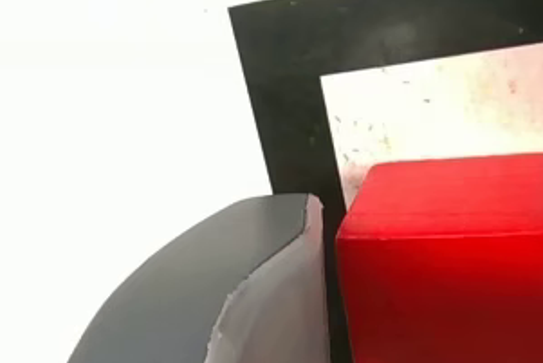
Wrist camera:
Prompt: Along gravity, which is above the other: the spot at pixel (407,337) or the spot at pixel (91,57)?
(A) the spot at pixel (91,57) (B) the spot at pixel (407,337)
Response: (B)

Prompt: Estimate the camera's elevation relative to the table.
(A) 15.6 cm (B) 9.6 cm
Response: (A)

